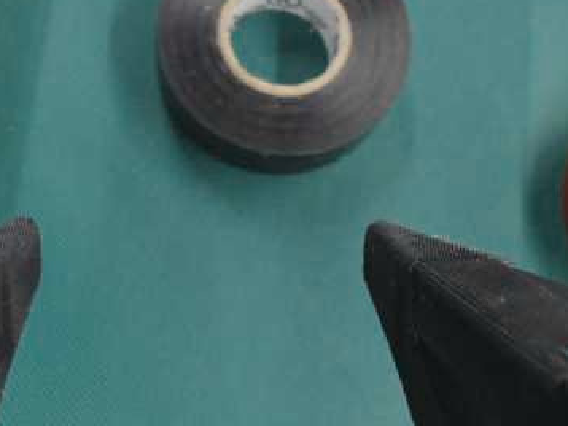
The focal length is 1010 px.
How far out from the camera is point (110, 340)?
266 mm

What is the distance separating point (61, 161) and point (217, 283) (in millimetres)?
55

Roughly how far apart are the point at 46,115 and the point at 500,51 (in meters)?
0.13

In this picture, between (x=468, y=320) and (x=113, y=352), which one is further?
(x=113, y=352)

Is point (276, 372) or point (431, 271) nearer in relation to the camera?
point (431, 271)

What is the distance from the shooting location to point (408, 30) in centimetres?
28.4

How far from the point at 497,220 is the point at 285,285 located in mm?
64

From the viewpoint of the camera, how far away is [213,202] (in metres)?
0.28

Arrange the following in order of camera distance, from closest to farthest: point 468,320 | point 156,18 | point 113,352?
point 468,320 < point 113,352 < point 156,18

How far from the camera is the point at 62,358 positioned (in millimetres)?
262

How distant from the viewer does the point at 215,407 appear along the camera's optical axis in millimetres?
266

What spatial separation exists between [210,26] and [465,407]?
16.6cm

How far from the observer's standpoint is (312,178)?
28.6 centimetres

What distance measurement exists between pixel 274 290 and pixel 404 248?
13.0 cm

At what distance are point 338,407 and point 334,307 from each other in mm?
27

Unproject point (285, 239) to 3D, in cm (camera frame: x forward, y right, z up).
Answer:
(28.1, 0.0, -0.7)

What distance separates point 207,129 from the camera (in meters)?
0.27

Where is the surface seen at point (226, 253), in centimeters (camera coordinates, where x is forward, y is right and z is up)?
(27.7, -1.6, -1.1)

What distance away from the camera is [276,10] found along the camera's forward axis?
0.30 meters

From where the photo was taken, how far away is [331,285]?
0.28 m

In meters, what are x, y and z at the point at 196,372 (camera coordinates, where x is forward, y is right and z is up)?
(0.267, -0.023, -0.042)

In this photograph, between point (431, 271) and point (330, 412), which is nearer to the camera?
point (431, 271)

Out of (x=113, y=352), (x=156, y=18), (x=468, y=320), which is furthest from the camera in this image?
(x=156, y=18)
